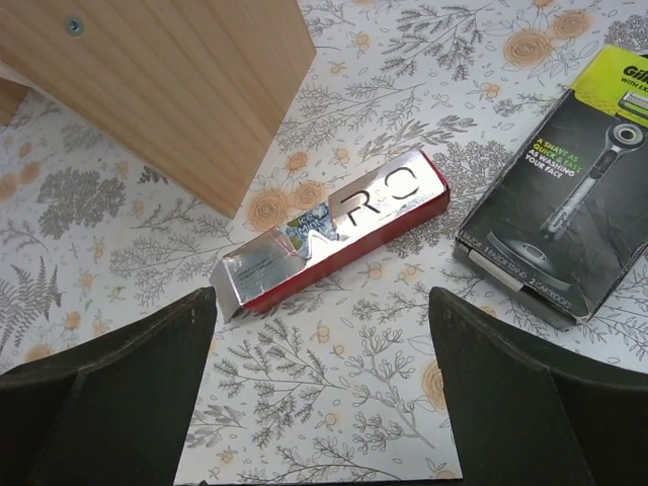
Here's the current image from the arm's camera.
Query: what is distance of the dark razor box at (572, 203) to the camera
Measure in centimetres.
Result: around 26.2cm
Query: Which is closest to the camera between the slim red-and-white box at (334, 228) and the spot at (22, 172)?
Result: the slim red-and-white box at (334, 228)
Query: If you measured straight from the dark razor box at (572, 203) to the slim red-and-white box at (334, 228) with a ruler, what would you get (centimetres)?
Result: around 16.6cm
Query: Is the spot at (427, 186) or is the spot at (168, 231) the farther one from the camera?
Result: the spot at (168, 231)
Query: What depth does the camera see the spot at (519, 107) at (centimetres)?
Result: around 34.2cm
